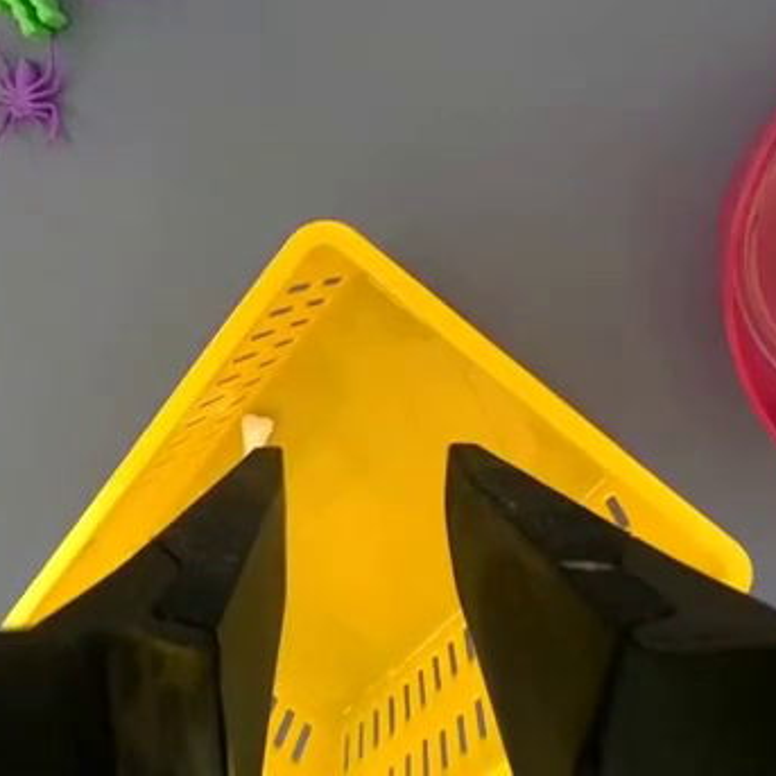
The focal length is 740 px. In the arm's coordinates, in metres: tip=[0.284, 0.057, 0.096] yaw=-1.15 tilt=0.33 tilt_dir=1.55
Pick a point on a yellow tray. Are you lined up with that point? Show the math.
Yellow tray: at (345, 356)
Going straight down, the gripper lands at: (437, 358)
Offset right in the picture ≈ -0.025 m
Offset up in the picture ≈ -0.001 m
Picture right, in the arm's axes = (cos(yaw), sin(yaw)) = (cos(-1.15), sin(-1.15)) = (0.408, -0.913)
Picture up, in the arm's axes = (-sin(yaw), cos(yaw)) = (0.913, 0.408)
Move = offset right × picture right + offset up × picture up = -0.025 × (0.408, -0.913) + (-0.001) × (0.913, 0.408) = (-0.011, 0.022) m
New position = tip + move = (0.284, 0.057) + (-0.011, 0.022) = (0.273, 0.079) m
Length of the move = √((-0.011)² + 0.022²) = 0.025 m
Lined up (within 0.02 m)? 0.025 ≥ 0.02, so no
